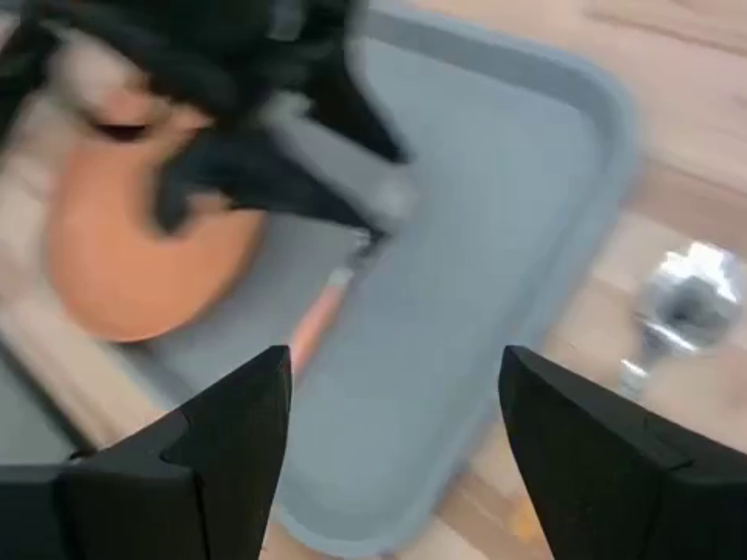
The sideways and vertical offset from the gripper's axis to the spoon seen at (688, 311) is 18cm to the right and 6cm down.
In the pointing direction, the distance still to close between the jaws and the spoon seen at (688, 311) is 16cm.
